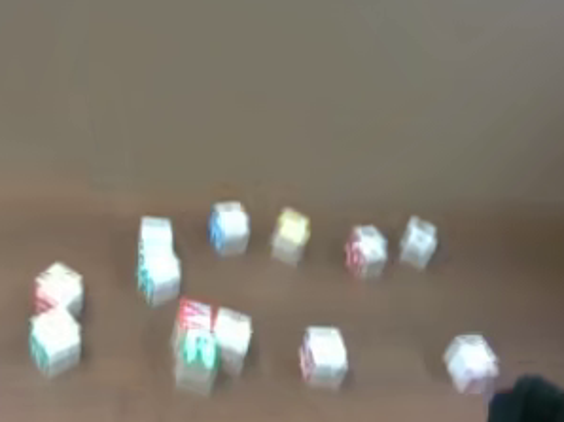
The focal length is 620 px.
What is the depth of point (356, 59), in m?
0.66
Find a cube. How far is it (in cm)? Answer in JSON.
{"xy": [320, 352], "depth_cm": 52.6}
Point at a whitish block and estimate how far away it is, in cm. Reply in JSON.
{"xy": [52, 324], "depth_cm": 48.9}
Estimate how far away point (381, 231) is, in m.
0.73
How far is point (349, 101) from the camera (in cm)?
69.2
